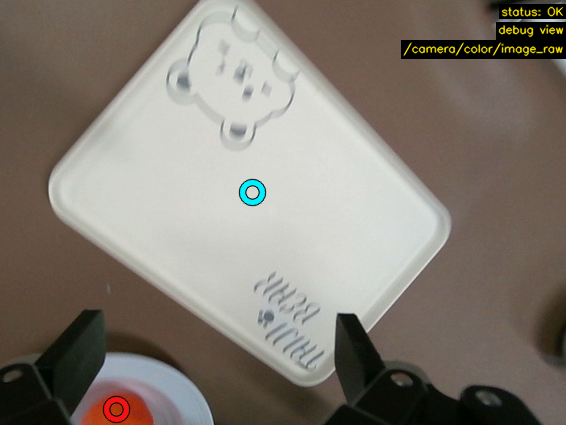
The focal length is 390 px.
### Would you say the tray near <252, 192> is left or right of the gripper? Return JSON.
{"value": "right"}

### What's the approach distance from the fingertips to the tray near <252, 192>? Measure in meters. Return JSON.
{"value_m": 0.248}

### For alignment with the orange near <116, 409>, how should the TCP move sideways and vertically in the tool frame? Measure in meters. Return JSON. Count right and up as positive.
{"right_m": -0.117, "up_m": -0.175}

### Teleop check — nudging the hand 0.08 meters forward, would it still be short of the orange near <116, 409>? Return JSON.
{"value": true}

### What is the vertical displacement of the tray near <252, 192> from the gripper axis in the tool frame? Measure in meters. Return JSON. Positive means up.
{"up_m": 0.033}

